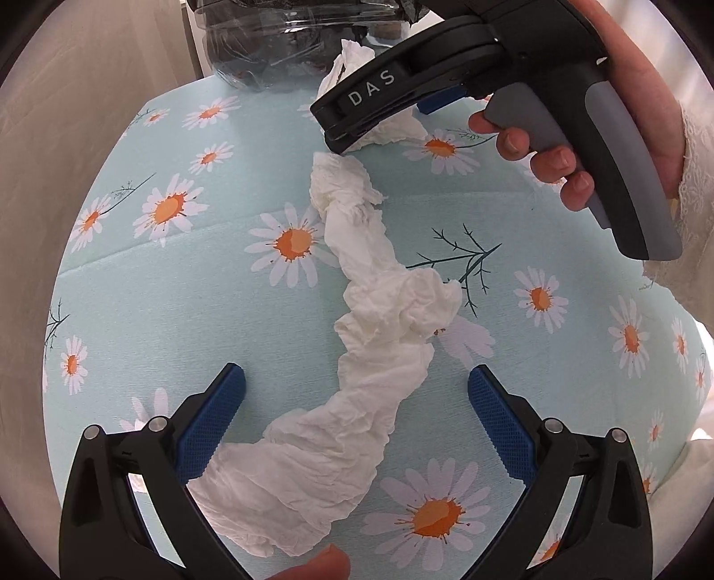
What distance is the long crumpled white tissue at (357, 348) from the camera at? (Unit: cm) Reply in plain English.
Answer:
Along the camera's viewing axis, the long crumpled white tissue at (357, 348) is 9.1 cm out.
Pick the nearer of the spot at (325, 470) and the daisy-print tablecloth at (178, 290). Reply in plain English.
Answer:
Comparing how far the spot at (325, 470) and the daisy-print tablecloth at (178, 290) are from the camera, the nearer is the spot at (325, 470).
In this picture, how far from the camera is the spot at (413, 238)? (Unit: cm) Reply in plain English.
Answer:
The camera is separated from the spot at (413, 238) by 14.4 cm.
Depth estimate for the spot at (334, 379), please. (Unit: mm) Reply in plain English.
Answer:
The depth of the spot at (334, 379) is 113 mm.
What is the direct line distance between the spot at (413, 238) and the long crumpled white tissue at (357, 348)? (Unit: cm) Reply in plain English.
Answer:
From the spot at (413, 238) to the long crumpled white tissue at (357, 348) it is 7.7 cm.
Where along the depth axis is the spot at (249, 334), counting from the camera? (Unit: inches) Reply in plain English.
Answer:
The z-distance from the camera to the spot at (249, 334) is 4.7 in.
